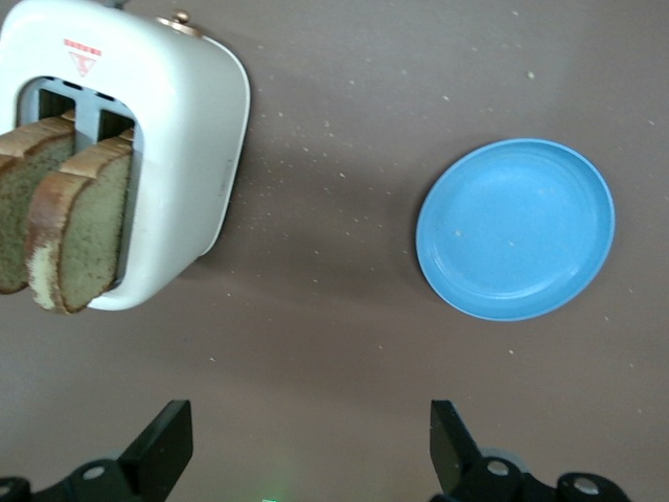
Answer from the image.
If the camera turned toward the toaster and badly overshot, from which edge of the view would the toaster leave, right or left?
Options: right | left
right
To group a napkin with the blue plate seen at x=514, y=234, which side of the photo, right or left, should it be placed on?
Options: right | left
right
Is a small rightward camera yaw a good way to centre the blue plate seen at x=514, y=234?
Options: yes | no
yes
With pixel x increasing to the right, is the image centre's x minus the toaster's x-coordinate positive or negative?
Options: positive | negative
positive
